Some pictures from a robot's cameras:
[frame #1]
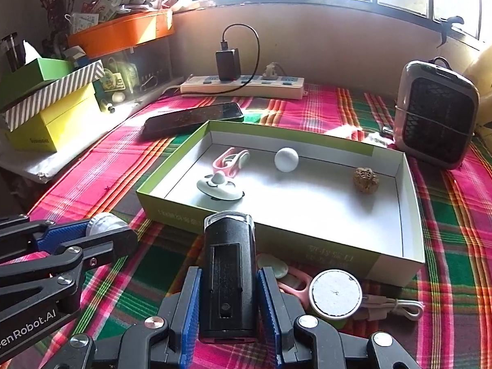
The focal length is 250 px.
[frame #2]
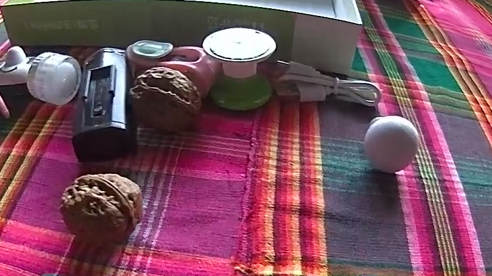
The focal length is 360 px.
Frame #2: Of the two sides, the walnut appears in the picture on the left.
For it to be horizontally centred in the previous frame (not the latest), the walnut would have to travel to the left.
